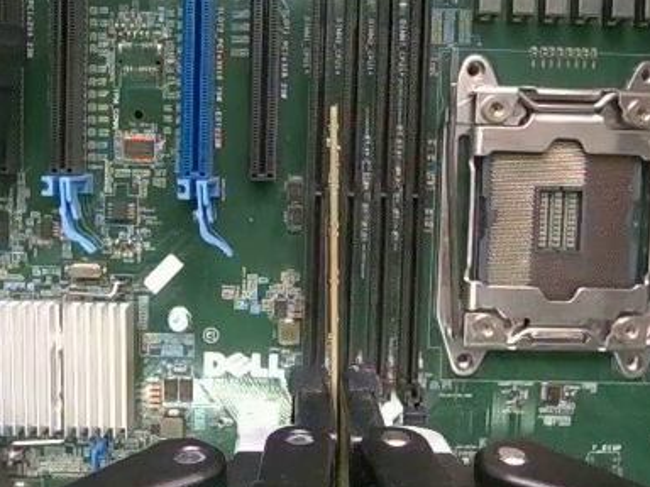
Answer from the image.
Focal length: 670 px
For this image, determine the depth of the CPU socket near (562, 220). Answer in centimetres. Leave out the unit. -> 21.9
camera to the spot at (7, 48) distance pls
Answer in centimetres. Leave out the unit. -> 18.2
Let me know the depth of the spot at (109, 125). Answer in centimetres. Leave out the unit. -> 20.8
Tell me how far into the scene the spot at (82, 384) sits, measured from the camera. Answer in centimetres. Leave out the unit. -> 21.0
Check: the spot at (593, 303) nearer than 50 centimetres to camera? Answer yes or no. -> yes
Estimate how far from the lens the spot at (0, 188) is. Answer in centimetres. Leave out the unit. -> 20.8
